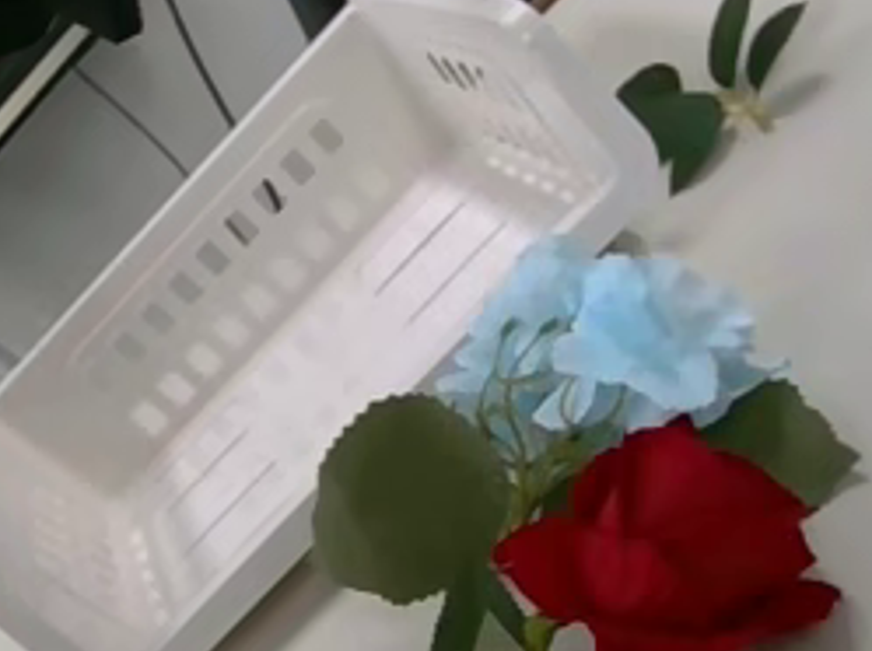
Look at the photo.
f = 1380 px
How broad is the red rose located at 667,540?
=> 0.069 m
